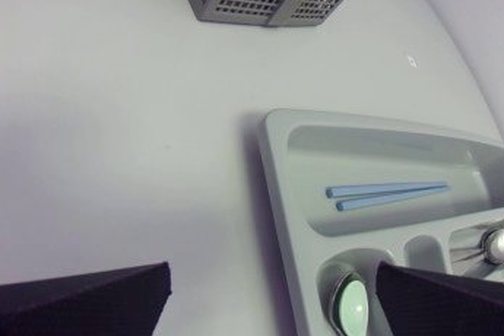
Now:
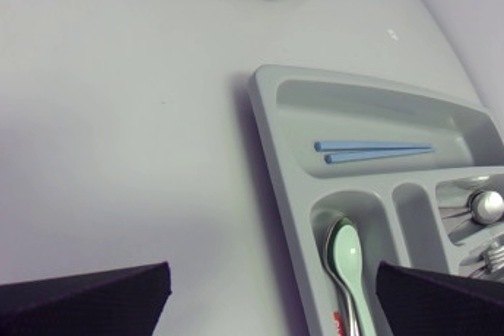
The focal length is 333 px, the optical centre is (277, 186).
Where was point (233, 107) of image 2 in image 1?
[239, 146]
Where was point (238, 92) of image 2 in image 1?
[248, 134]
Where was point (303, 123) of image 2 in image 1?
[314, 168]
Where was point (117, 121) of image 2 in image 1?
[118, 167]
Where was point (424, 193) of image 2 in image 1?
[437, 245]
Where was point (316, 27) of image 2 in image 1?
[332, 57]
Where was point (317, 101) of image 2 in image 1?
[330, 144]
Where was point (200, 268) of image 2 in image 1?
[201, 323]
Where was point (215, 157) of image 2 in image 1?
[220, 206]
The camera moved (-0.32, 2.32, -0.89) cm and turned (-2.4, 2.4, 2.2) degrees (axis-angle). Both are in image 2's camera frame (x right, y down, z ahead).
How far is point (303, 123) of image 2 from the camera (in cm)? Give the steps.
In image 1: (314, 168)
Lens distortion: small
Corrected for the turn = (314, 168) rotated by (2.4, -2.4, -2.2) degrees = (299, 153)
Parallax in y = 153 - 123 = 30 px
Pixels from centre = 153 - 186 = -33 px
Depth = (focal length * move down - pixels from centre * move ahead) / parallax = (333 * 2.32 - (-33) * (-0.89)) / 30 = (772.56 - 29.37) / 30 = 743.19 / 30 = 24.8 cm
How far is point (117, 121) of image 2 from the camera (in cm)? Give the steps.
In image 1: (118, 167)
Lens distortion: too large to triangulate
Depth ~ 17.6 cm
